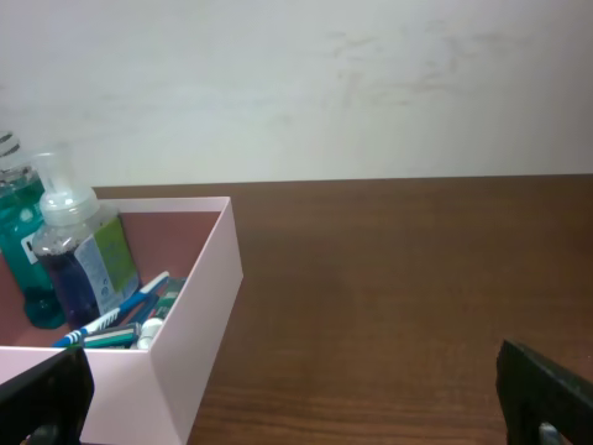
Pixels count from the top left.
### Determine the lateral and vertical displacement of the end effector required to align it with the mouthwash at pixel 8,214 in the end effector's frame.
left by 222 mm, down by 56 mm

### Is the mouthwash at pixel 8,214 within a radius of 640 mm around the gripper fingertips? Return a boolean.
true

